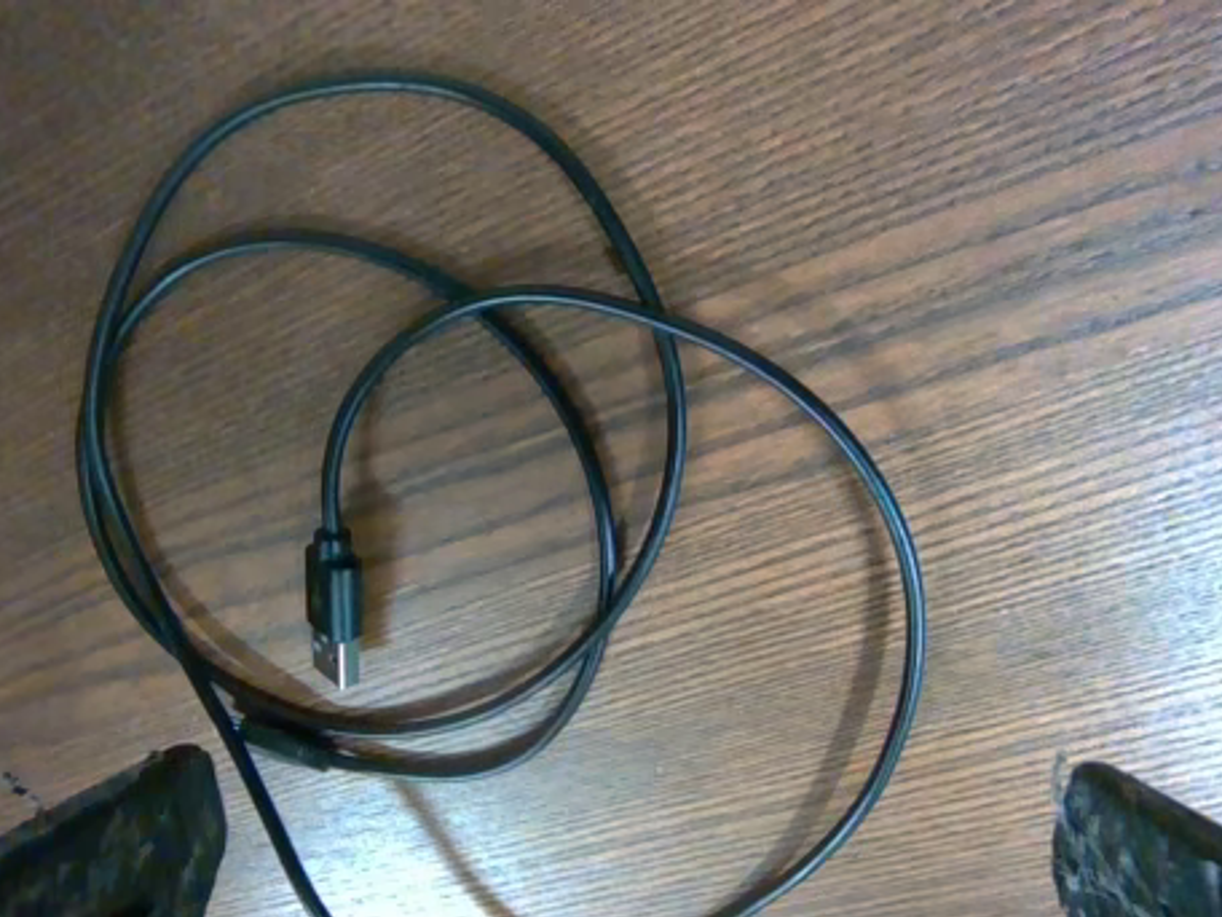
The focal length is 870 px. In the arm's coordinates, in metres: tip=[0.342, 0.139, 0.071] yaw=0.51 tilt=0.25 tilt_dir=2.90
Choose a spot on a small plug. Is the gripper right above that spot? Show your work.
Small plug: at (328, 561)
Where the gripper would land: (722, 556)
Gap right in the picture ≈ -0.080 m
Gap up in the picture ≈ -0.004 m
Picture right, in the arm's axes = (cos(yaw), sin(yaw)) = (cos(0.51), sin(0.51)) = (0.873, 0.488)
Picture up, in the arm's axes = (-sin(yaw), cos(yaw)) = (-0.488, 0.873)
Move = gap right × picture right + gap up × picture up = -0.080 × (0.873, 0.488) + (-0.004) × (-0.488, 0.873) = (-0.068, -0.043) m
New position = tip + move = (0.342, 0.139) + (-0.068, -0.043) = (0.274, 0.096) m
Distance to move = √((-0.068)² + (-0.043)²) = 0.080 m
Lined up (within 0.02 m)? 0.080 ≥ 0.02, so no
